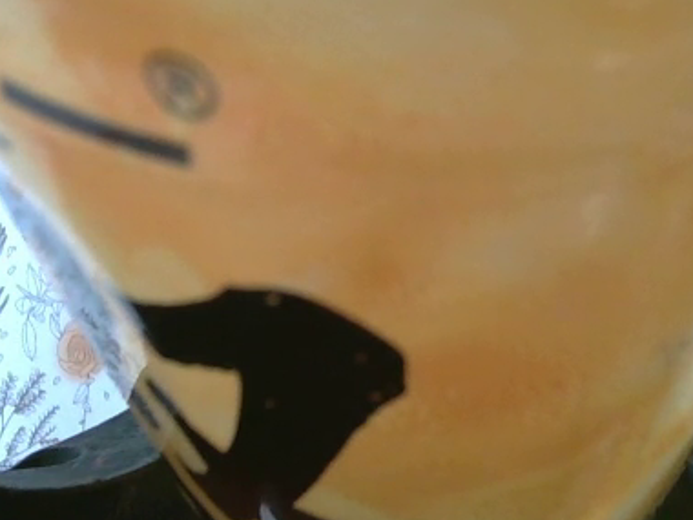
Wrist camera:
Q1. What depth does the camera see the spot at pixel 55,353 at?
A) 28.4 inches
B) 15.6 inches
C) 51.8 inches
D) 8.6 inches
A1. B

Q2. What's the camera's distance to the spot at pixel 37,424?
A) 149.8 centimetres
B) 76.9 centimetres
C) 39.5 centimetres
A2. C

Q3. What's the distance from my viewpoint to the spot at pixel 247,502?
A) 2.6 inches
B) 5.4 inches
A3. A

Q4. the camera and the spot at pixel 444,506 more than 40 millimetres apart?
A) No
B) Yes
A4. B

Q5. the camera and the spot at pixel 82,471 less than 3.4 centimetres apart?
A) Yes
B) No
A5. B

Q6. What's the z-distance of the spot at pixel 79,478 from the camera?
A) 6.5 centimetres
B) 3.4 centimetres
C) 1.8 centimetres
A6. A

